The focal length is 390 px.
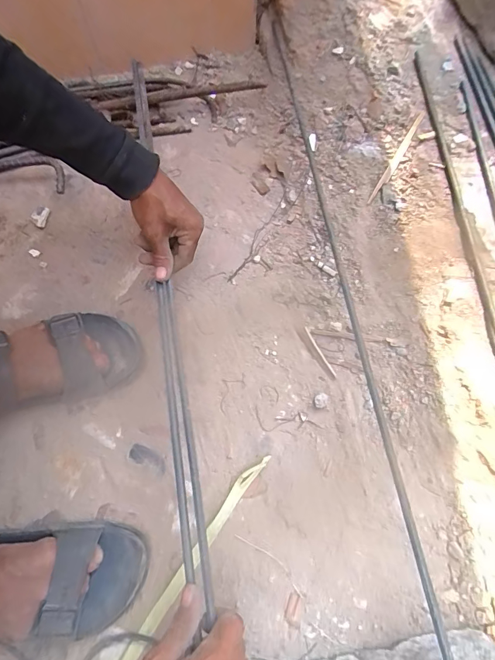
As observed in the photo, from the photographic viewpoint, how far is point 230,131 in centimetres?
64.5

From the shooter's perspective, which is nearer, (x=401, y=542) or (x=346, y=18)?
(x=401, y=542)

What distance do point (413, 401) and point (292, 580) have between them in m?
0.253

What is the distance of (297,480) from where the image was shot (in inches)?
18.78

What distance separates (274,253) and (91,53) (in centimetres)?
45.2

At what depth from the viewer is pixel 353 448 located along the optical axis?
0.485 meters

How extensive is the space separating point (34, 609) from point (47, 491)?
4.75 inches

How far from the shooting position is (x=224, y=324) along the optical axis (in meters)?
0.540

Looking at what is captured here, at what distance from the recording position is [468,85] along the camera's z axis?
23.62 inches

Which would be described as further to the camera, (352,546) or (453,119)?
(453,119)

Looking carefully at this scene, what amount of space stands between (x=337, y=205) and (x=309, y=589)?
503 mm

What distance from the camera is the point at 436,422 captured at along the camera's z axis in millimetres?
477

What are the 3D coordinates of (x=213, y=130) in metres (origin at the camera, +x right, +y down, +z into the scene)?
(-0.056, -0.333, 0.651)

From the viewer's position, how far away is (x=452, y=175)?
1.818ft

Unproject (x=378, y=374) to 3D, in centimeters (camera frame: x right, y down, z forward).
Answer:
(17.1, 5.8, 51.0)

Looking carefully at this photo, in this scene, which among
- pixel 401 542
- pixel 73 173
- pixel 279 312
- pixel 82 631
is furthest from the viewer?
pixel 73 173

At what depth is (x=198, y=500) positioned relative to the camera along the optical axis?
0.378 metres

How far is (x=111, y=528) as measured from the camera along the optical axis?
43.7 cm

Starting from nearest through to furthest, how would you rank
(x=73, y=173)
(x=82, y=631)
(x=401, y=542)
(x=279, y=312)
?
(x=82, y=631) → (x=401, y=542) → (x=279, y=312) → (x=73, y=173)

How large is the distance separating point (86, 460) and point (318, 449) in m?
0.285

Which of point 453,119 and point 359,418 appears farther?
point 453,119

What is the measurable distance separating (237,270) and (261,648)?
452 millimetres

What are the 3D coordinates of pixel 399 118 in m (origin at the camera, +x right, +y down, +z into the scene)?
(0.229, -0.318, 0.588)
